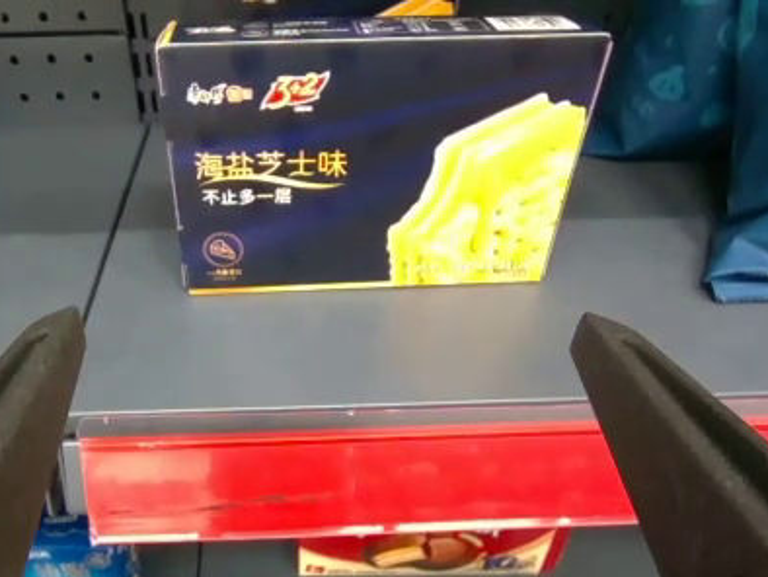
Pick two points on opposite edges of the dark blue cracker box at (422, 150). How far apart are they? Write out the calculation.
True span ≈ 16.3 cm
Opposite edges: (170, 159), (579, 145)
Span in pixels = sqrt((579 - 170)^2 + (159 - 145)^2) = 409 px
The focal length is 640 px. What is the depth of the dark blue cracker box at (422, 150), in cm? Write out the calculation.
Depth = focal length * true span / span in pixels = 640 * 16.3 / 409 = 25.5 cm
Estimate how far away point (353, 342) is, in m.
0.264
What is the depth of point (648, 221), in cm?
34.0
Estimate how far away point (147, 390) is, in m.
0.242
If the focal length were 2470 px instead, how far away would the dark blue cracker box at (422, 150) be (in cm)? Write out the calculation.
Depth = focal length * true span / span in pixels = 2470 * 16.3 / 409 = 98.4 cm
